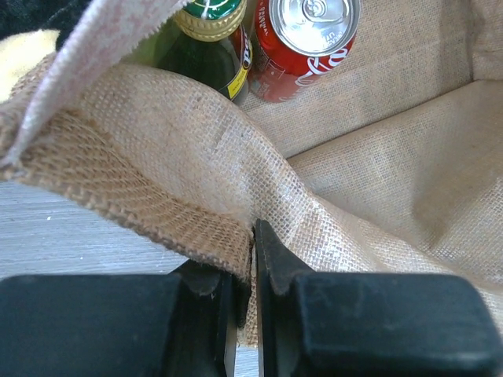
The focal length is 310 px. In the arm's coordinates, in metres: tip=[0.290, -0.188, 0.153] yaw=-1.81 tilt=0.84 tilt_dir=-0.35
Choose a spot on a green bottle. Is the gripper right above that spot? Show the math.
Green bottle: at (211, 31)
Where the gripper would land: (247, 224)
Offset right in the image ≈ -0.018 m
Offset up in the image ≈ 0.081 m
Image right, in the arm's axes = (cos(yaw), sin(yaw)) = (cos(-1.81), sin(-1.81)) = (-0.237, -0.972)
Image up, in the arm's axes = (-sin(yaw), cos(yaw)) = (0.972, -0.237)
Move = offset right * image right + offset up * image up = -0.018 * (-0.237, -0.972) + 0.081 * (0.972, -0.237) = (0.083, -0.002) m
New position = tip + move = (0.290, -0.188) + (0.083, -0.002) = (0.373, -0.190) m
Length of the move = sqrt(0.083^2 + (-0.002)^2) = 0.083 m
Lined up (within 0.02 m)? 0.083 >= 0.02, so no
